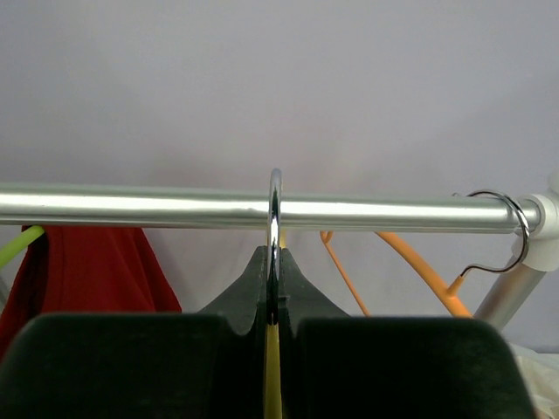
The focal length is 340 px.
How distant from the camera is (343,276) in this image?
54.5 cm

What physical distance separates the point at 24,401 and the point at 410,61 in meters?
0.396

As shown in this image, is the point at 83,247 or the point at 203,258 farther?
the point at 203,258

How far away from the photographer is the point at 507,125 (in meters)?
0.398

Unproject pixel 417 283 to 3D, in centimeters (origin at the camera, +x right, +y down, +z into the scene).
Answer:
(23.2, 11.9, 57.3)

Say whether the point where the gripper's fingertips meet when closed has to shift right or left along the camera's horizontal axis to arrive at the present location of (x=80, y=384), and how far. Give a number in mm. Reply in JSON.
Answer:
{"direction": "left", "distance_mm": 16}

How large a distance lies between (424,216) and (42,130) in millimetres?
410

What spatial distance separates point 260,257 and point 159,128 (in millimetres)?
305

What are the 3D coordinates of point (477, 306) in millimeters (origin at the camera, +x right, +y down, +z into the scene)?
(362, 173, 621)

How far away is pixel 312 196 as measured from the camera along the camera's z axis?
169 millimetres

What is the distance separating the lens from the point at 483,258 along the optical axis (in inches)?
21.25

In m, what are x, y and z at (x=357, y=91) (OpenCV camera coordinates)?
(0.083, -0.131, 0.365)

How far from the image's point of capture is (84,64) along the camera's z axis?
1.109ft

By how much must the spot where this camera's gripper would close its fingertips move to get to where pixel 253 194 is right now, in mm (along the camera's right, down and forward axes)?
(-11, -28, 17)

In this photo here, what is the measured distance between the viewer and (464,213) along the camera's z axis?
0.579 feet

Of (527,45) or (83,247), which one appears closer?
(83,247)

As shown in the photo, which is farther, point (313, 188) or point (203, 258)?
point (203, 258)

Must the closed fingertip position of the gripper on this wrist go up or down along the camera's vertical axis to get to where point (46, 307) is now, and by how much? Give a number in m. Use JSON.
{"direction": "down", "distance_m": 0.051}

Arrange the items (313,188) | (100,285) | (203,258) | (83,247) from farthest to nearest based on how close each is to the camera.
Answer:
(203,258)
(313,188)
(100,285)
(83,247)

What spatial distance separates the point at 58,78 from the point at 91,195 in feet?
0.897

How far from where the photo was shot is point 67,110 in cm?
36.6

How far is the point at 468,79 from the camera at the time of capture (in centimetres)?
36.3

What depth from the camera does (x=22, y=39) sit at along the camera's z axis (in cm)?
32.3

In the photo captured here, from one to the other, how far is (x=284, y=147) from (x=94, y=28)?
223 mm

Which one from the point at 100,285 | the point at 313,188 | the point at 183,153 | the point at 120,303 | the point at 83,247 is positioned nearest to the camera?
the point at 83,247

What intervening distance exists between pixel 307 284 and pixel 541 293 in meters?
0.698

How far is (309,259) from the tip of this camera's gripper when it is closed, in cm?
38.2
